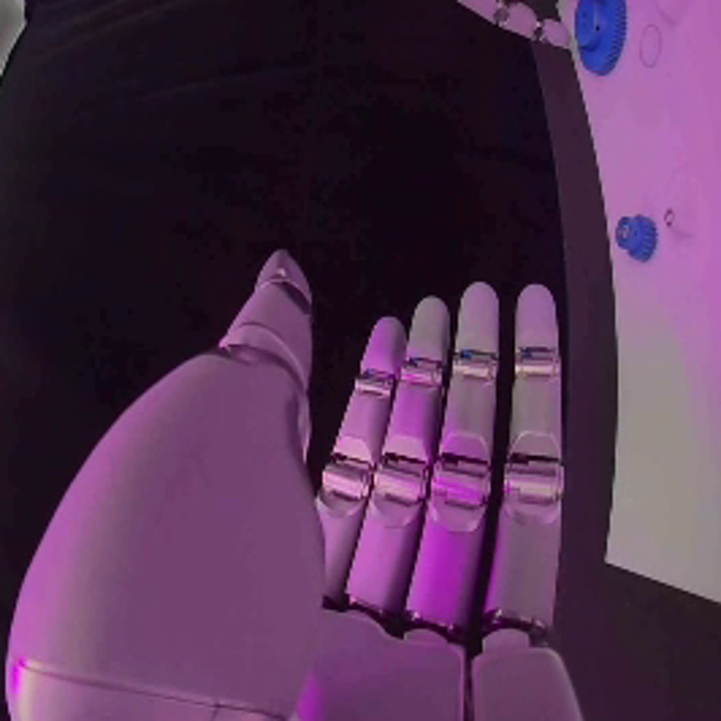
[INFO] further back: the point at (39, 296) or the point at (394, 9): the point at (394, 9)
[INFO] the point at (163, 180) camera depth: 0.686 m
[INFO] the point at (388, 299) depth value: 0.646 m
